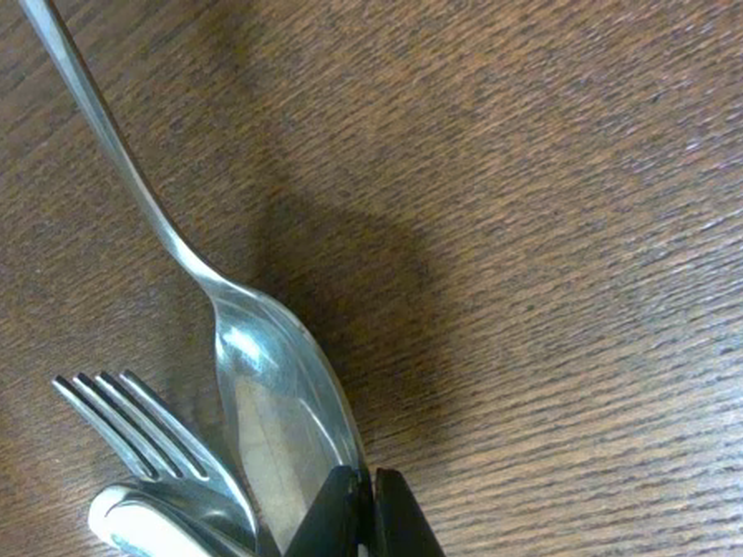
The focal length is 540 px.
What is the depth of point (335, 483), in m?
0.084
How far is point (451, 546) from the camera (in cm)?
11.1
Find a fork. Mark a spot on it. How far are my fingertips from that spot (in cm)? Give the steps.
Where the fingertips would meet: at (362, 494), depth ≈ 9.5 cm
Fork: at (171, 461), depth ≈ 12.5 cm
Forward = object depth - fingertip depth = 12.5 - 9.5 = 3.0 cm
Right of the fingertips ≈ -4.5 cm
Down from the fingertips ≈ 0.4 cm
Distance = sqrt(forward^2 + right^2 + down^2) = sqrt(3.0^2 + (-4.5)^2 + 0.4^2) = 5.4 cm
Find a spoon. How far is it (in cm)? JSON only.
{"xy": [292, 431], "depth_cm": 11.0}
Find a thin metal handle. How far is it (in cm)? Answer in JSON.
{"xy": [75, 75], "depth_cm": 10.9}
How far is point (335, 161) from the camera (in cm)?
9.8
